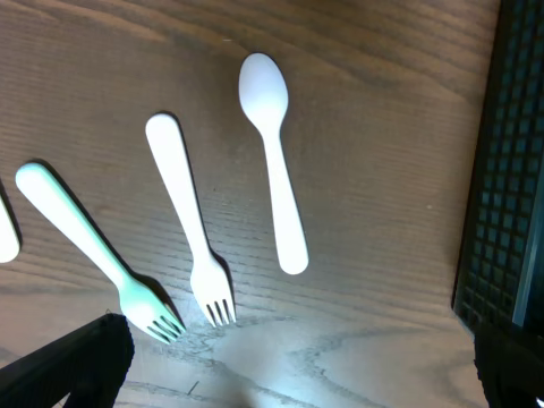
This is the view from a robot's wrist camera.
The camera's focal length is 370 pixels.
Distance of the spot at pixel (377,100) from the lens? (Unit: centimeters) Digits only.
26.8
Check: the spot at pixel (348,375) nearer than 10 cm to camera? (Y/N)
N
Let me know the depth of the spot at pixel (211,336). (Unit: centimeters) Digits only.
28.4
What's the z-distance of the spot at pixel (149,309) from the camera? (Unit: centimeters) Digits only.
27.1
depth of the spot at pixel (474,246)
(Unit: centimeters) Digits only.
26.5
